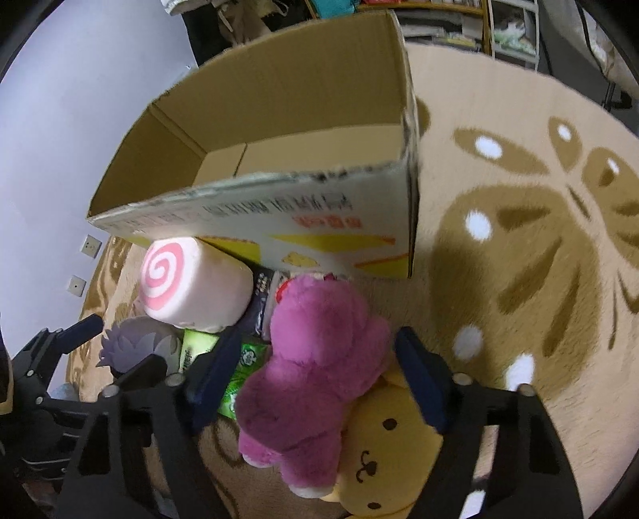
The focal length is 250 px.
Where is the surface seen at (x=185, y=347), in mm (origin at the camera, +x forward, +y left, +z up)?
(154, 98, -60)

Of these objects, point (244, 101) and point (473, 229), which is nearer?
point (473, 229)

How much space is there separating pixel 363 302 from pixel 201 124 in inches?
9.55

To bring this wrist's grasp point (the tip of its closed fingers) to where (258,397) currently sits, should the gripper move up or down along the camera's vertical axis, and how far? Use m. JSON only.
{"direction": "down", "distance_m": 0.024}

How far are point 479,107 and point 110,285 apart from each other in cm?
55.6

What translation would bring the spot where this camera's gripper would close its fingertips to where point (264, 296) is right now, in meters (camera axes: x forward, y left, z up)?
(0.028, 0.036, 0.016)

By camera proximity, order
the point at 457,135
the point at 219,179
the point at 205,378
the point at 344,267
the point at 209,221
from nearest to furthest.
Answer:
the point at 205,378, the point at 209,221, the point at 344,267, the point at 457,135, the point at 219,179

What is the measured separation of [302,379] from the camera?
10.0 centimetres

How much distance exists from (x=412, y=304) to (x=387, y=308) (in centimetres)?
1.6

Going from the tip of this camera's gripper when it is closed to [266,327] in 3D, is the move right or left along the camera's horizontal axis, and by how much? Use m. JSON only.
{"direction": "left", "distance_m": 0.035}

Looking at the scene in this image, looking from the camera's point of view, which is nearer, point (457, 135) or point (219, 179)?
point (457, 135)

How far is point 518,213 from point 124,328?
0.288 m

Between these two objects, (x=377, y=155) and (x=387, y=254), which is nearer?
(x=387, y=254)

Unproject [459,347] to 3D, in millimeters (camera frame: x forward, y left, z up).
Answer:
(124, -84, -50)

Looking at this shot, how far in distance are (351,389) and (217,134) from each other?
26.9 cm

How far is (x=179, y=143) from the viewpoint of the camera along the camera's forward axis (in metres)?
0.225

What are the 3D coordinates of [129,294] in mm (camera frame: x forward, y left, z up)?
(242, 239, -37)

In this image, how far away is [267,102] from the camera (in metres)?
0.182

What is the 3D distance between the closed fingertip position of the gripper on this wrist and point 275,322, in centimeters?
2.7

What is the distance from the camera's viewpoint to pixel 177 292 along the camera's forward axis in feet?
0.377

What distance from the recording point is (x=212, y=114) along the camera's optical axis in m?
0.198

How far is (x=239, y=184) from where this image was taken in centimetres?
6.8

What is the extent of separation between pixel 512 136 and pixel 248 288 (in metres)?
0.264

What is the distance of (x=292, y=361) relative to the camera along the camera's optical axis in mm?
107

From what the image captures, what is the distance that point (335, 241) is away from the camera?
10.5 centimetres

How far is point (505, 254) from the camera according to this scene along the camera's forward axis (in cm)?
13.0

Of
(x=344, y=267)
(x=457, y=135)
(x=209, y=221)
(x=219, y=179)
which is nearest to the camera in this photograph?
(x=209, y=221)
